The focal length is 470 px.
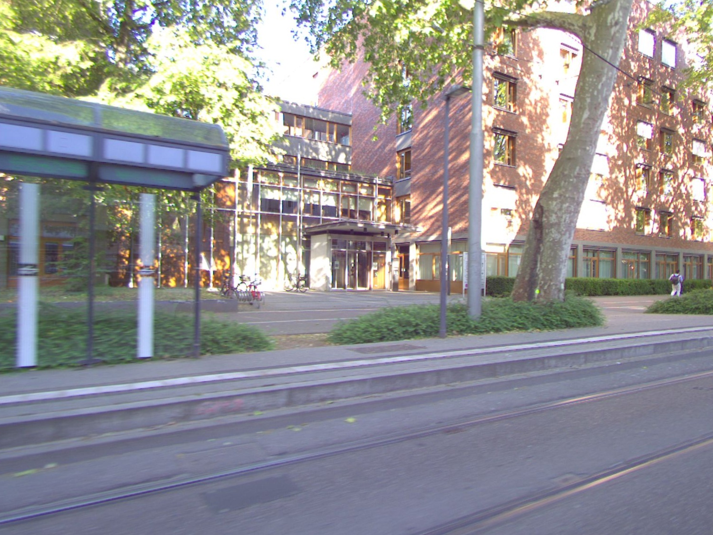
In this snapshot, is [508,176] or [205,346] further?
[508,176]

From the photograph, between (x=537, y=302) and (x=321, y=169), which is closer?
(x=537, y=302)

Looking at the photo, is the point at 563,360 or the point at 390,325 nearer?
the point at 563,360

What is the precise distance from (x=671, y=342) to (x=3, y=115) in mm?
10578

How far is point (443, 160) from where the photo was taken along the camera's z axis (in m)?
8.84

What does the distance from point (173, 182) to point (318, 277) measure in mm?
21334

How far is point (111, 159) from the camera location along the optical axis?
182 inches

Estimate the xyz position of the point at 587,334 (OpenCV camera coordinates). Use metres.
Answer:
(4.35, 1.21, 8.87)

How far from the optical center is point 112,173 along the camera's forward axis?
589cm

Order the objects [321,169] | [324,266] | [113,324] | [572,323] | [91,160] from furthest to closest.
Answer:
[321,169] > [324,266] > [572,323] > [113,324] > [91,160]

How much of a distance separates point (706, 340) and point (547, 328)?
303 cm

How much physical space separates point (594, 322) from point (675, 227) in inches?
1313

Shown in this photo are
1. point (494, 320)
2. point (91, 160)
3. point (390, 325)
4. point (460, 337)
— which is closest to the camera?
point (91, 160)

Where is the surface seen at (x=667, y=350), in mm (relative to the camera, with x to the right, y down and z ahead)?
(5474, 1412, 8341)

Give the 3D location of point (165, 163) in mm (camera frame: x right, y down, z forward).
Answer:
(-2047, -1066, 4929)

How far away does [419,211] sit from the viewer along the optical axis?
2959cm

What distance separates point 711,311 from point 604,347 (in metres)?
10.7

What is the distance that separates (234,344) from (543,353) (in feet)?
15.1

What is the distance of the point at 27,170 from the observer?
5.36m

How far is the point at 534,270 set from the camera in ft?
36.5

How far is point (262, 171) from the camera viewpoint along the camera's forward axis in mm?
27924

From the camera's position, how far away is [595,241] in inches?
1253

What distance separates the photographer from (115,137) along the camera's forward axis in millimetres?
4658
